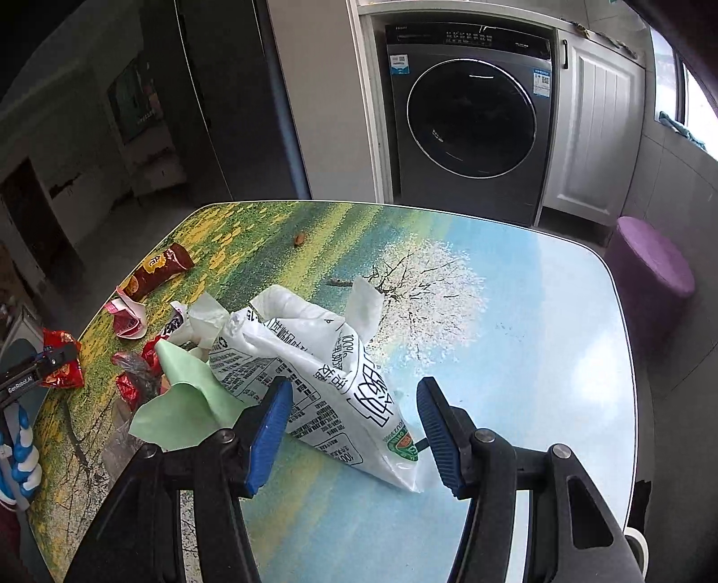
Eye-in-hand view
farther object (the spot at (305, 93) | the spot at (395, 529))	the spot at (305, 93)
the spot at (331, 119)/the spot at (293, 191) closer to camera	the spot at (331, 119)
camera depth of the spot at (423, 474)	11.9 cm
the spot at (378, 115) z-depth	86.5 cm
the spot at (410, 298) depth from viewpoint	19.6 cm
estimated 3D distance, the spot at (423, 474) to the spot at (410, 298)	12.0 cm
